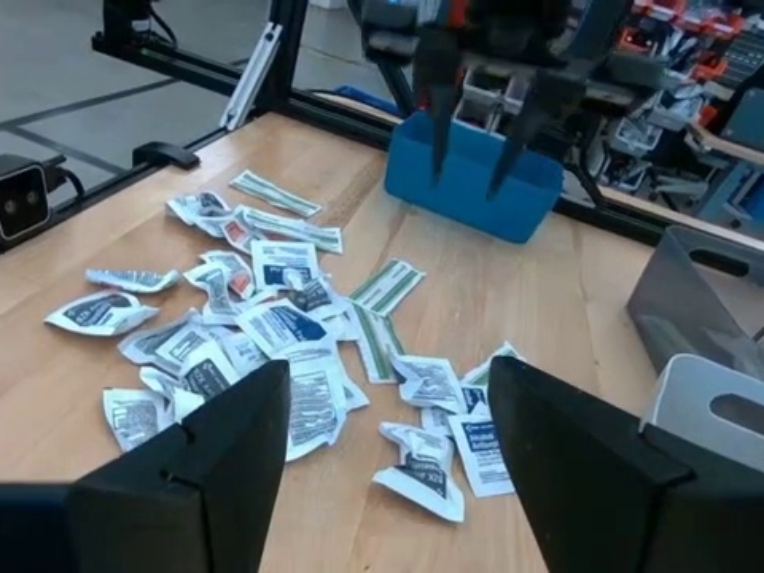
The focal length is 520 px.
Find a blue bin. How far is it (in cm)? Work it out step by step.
Location: (506, 215)
Edge pixels: (390, 145), (550, 208)
Apparent size = sqrt((550 - 390)^2 + (208 - 145)^2) = 172 px
Real size ≈ 17.8 cm
Distance from the camera = focal length * real size / apparent size = 520 * 17.8 / 172 = 53.8 cm
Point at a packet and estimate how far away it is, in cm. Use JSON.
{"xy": [107, 312], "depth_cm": 31.7}
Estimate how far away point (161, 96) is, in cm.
296.6
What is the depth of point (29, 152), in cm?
208.7
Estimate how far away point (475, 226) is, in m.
0.559
